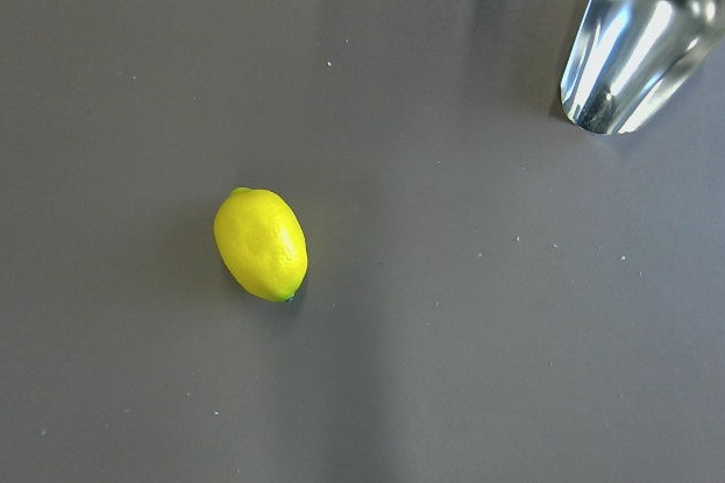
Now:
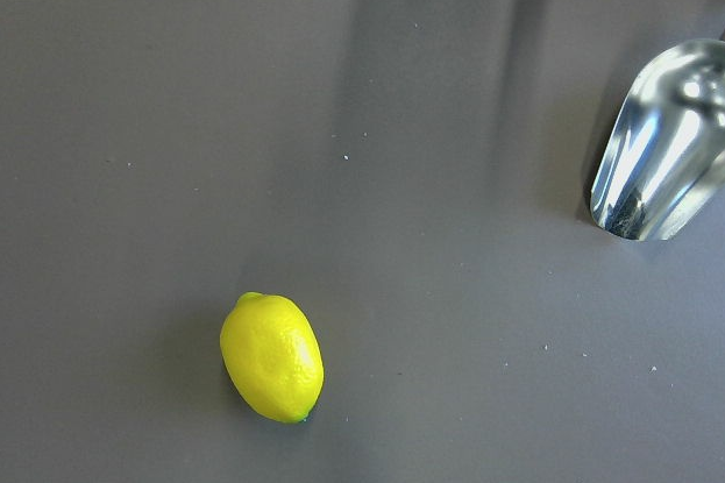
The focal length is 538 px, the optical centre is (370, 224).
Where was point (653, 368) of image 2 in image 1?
[622, 257]
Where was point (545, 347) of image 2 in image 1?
[517, 238]
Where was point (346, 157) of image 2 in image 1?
[329, 64]
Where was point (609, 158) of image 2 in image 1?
[578, 54]
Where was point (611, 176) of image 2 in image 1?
[581, 71]
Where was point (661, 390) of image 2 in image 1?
[630, 278]
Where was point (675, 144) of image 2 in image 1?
[646, 36]
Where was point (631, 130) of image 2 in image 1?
[600, 25]
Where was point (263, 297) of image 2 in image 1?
[251, 190]
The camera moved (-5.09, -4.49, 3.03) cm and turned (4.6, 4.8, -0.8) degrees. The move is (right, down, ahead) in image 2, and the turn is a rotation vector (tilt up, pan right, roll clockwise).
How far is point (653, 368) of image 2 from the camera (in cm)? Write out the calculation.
Same point in image 1: (622, 257)
Lens distortion: small
With the camera's turn undone = (622, 257) rotated by (-4.6, -4.8, 0.8) degrees = (570, 302)
Disparity in x = 570 - 653 = -83 px
Pixels from centre = 570 - 370 = 200 px
Depth = (focal length * move right - pixels from centre * move ahead) / disparity = (538 * (-5.09) - 200 * 3.03) / (-83) = (-2738.42 - 606) / (-83) = -3344.42 / (-83) = 40.3 cm
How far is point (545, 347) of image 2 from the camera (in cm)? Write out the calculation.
Same point in image 1: (517, 238)
Lens distortion: small
With the camera's turn undone = (517, 238) rotated by (-4.6, -4.8, 0.8) degrees = (470, 282)
Disparity in x = 470 - 545 = -75 px
Pixels from centre = 470 - 370 = 100 px
Depth = (focal length * move right - pixels from centre * move ahead) / disparity = (538 * (-5.09) - 100 * 3.03) / (-75) = (-2738.42 - 303) / (-75) = -3041.42 / (-75) = 40.6 cm
